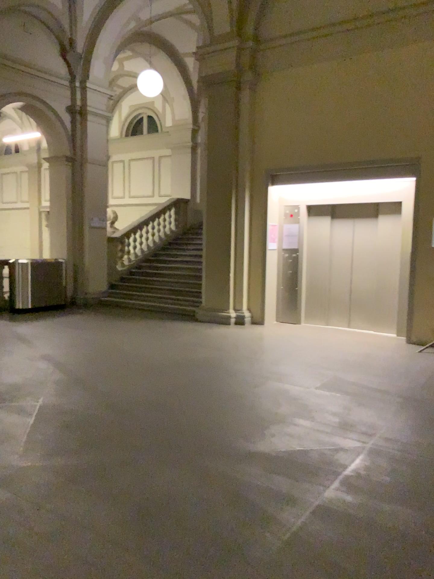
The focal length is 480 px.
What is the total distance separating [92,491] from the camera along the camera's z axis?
266 cm

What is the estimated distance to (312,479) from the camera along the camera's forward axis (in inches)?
112

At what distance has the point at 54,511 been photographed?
2.46 meters

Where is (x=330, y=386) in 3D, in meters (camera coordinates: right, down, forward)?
(1.11, 1.01, 4.70)

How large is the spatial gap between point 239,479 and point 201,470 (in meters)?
0.25

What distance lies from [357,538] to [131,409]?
2159 millimetres

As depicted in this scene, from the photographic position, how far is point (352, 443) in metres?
3.39

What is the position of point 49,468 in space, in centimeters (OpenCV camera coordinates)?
(-101, 112, 292)

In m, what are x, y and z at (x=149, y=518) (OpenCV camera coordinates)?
(-0.33, 1.17, 2.41)

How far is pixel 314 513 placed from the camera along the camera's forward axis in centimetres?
250

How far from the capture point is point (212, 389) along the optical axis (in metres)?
4.57

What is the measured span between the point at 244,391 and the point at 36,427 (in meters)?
1.86

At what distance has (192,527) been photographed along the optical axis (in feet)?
7.70

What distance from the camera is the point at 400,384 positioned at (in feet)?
15.6

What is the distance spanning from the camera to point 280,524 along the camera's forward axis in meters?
2.39
